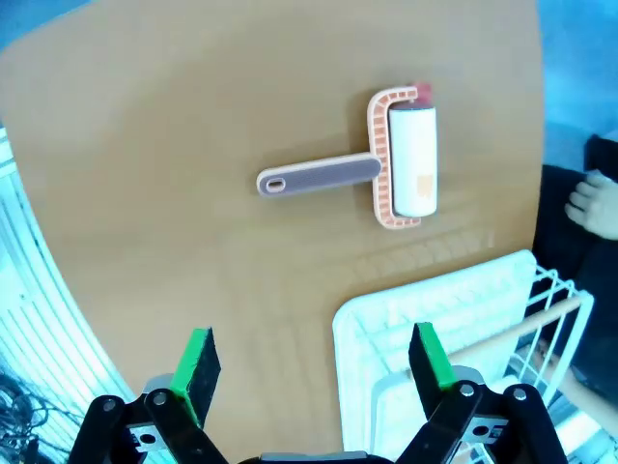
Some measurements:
1. In the actual world, the surface at x=542, y=425 is how far from the surface at x=393, y=71?
It's about 30.9 cm.
2. Is the roller @ x=386, y=165 nearer to the point the photo was taken from than the surface at x=308, y=435?
Yes.
3. Seen from the camera, which is farther off, the surface at x=393, y=71 or the surface at x=542, y=425?
Farther: the surface at x=393, y=71
4. please estimate depth for the surface at x=461, y=391
Looks like 9.1 cm.
5. Depth of the surface at x=482, y=220 from the viewer?
Approximately 39.5 cm.
